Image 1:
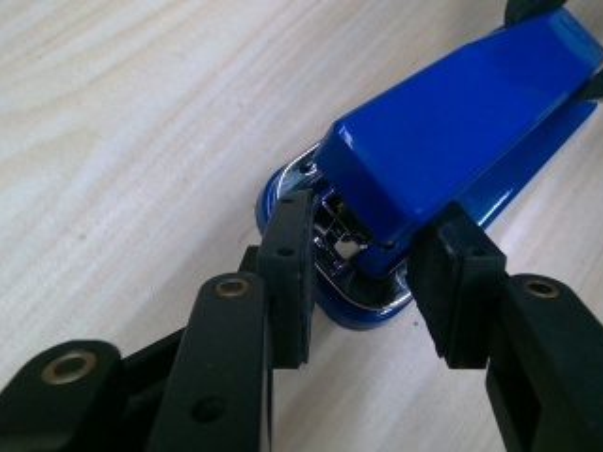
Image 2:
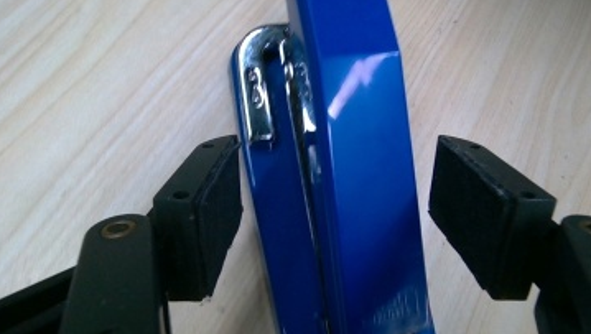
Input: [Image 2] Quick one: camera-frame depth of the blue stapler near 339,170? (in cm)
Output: 8 cm
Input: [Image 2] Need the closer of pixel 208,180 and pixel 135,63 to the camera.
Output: pixel 208,180
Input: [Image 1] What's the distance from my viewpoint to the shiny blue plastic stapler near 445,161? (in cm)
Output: 8 cm
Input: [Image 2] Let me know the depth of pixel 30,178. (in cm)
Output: 12 cm
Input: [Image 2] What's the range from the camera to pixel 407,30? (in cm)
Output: 16 cm
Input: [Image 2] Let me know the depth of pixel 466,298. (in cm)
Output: 13 cm
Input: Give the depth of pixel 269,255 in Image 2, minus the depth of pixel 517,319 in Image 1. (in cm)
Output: 4 cm
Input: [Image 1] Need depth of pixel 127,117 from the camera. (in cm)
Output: 14 cm
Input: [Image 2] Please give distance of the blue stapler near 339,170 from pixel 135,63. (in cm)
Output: 11 cm
